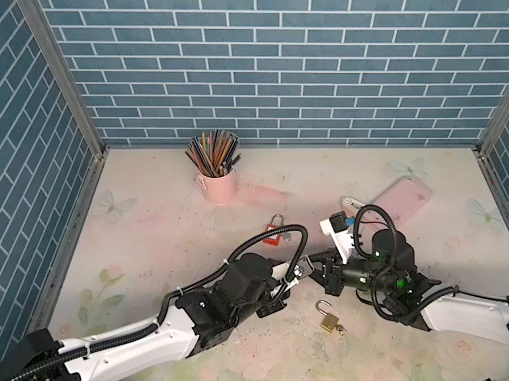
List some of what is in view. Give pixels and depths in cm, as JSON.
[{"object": "large brass padlock", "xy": [328, 322], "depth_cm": 88.2}, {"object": "pink pencil cup", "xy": [221, 191], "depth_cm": 106.7}, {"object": "coloured pencils bundle", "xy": [215, 153], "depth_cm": 105.4}]
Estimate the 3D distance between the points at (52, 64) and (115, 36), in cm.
17.9
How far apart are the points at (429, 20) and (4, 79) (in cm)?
95.0
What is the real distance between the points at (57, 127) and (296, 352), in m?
0.818
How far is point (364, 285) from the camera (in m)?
0.744
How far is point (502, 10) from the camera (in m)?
0.949
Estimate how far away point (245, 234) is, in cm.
104.2
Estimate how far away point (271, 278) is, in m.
0.639
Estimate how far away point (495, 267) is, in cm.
99.2
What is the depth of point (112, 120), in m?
1.196
